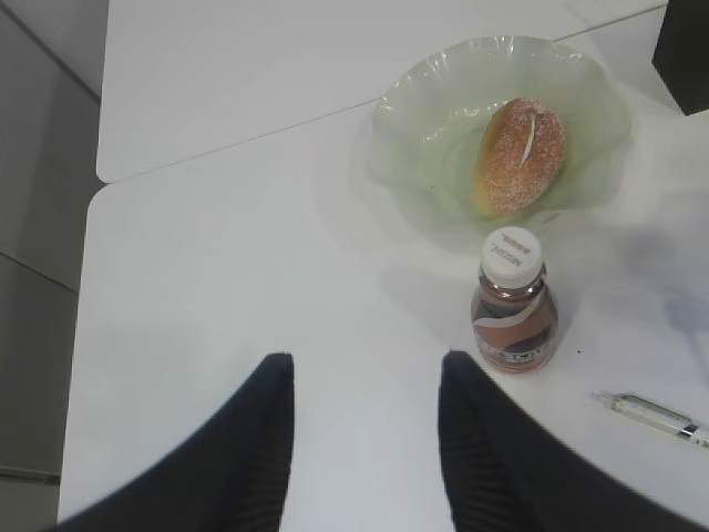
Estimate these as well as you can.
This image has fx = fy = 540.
Q: Along whichever side is longest, how long is the bread?
A. 4.0 inches B. 7.2 inches
A: A
Q: distance camera the coffee bottle
A. 23.3 inches B. 12.3 inches
A: B
Q: From this vantage point, how far off is the green plate?
A. 20.6 inches B. 38.9 inches
A: A
Q: I'm curious how wide the bread is.
A. 0.7 inches B. 2.5 inches C. 4.9 inches D. 1.3 inches
A: B
Q: Can you tell how far the bread is from the camera?
A. 65.8 inches B. 17.3 inches C. 33.7 inches
A: B
